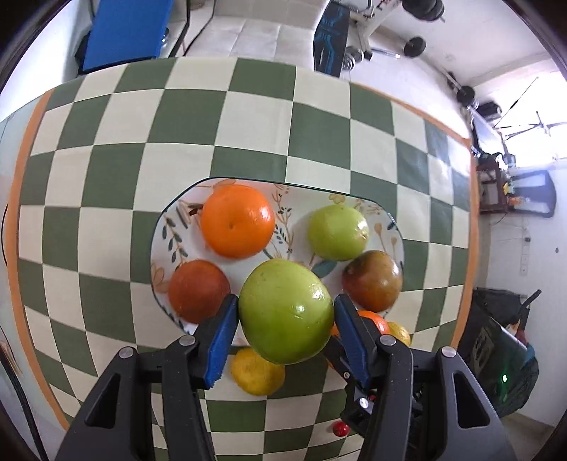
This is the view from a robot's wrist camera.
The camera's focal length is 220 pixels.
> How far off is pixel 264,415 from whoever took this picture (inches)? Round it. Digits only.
9
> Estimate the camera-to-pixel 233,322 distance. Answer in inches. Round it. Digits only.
4
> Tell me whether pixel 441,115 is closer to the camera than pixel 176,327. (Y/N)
N.
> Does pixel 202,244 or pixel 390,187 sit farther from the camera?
pixel 390,187
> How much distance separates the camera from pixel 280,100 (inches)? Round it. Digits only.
9
